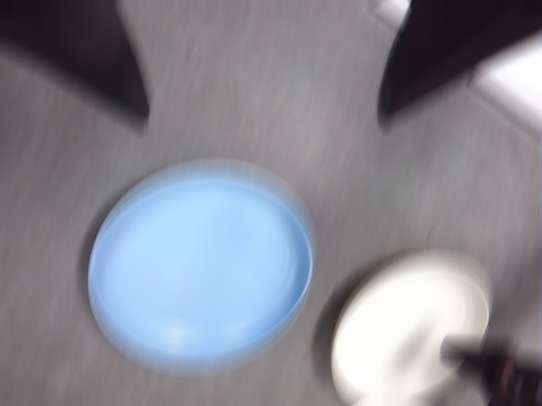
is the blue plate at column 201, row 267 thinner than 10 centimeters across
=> No
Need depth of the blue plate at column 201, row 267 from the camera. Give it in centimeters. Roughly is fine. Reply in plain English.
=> About 36 centimeters from the camera.
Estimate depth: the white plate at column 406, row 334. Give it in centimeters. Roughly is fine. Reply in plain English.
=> It's 45 centimeters away.
